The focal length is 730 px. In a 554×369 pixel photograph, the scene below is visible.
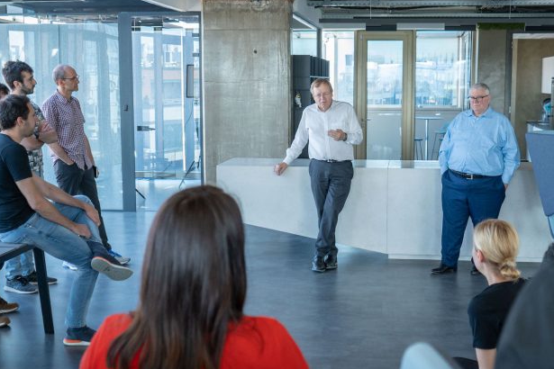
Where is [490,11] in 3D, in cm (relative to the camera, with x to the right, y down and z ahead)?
(360, -293, 1220)

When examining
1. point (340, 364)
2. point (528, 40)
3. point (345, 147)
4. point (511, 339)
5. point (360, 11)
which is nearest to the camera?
point (511, 339)

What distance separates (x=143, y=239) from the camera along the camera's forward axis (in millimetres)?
7785

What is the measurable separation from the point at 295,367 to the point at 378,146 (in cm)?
1245

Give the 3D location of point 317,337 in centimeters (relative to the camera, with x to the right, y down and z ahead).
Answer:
(26, 100, 473)

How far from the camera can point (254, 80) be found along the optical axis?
9.82m

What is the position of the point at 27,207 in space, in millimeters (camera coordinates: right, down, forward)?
(-1463, 135, 4357)

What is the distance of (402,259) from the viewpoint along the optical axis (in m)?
6.93

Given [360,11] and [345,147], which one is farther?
[360,11]

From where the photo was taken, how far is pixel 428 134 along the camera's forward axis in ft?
45.5

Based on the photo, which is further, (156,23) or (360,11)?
(360,11)

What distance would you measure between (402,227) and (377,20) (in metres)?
6.89

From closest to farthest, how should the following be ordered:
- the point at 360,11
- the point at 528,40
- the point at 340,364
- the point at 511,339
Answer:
the point at 511,339 → the point at 340,364 → the point at 360,11 → the point at 528,40

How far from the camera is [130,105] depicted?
9600 millimetres

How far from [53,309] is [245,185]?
243 cm

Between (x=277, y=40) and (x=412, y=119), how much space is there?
4577 mm

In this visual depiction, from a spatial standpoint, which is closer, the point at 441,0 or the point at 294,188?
the point at 294,188

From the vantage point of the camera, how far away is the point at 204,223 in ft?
4.70

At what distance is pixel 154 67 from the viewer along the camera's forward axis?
9.99 m

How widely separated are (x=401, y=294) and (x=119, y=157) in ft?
16.8

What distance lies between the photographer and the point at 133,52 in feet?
31.9

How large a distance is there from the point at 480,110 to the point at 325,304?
207cm

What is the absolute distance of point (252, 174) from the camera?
725 centimetres
